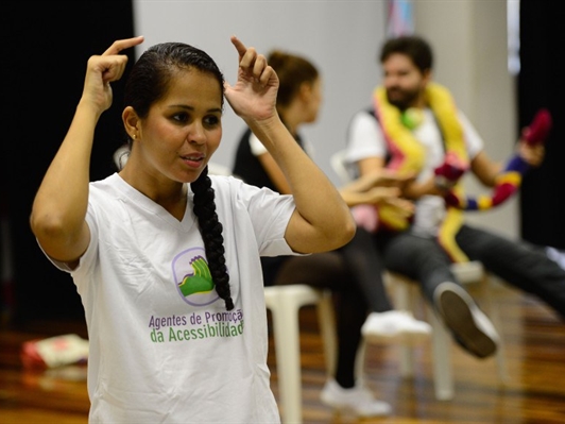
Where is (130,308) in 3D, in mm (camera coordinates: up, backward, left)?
(-121, -2226, 191)

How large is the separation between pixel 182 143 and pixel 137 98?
129 millimetres

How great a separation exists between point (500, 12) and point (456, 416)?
1.73m

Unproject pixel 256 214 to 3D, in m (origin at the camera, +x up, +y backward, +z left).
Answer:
(0.00, -2.44, 0.04)

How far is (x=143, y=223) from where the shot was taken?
2299 millimetres

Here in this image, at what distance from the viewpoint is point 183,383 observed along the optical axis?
2.22m

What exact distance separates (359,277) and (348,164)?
32.3 inches

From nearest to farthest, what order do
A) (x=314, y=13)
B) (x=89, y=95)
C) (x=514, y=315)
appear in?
(x=89, y=95) < (x=314, y=13) < (x=514, y=315)

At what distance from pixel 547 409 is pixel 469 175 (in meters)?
3.79

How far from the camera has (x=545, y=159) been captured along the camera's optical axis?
9.32m

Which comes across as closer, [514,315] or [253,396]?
[253,396]

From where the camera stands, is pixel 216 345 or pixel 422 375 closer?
pixel 216 345

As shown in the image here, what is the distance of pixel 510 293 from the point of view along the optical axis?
354 inches

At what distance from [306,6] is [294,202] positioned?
261 centimetres

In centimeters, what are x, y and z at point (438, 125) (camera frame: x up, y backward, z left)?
(28, -569, -50)

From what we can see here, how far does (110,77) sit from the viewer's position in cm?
218

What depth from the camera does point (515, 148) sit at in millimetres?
9084

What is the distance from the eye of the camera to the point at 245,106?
2348 millimetres

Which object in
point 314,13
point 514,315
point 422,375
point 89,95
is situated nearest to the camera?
point 89,95

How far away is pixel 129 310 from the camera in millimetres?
2222

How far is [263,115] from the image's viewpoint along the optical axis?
2357 mm

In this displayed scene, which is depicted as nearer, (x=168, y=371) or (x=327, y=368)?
(x=168, y=371)

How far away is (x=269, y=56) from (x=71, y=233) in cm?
301
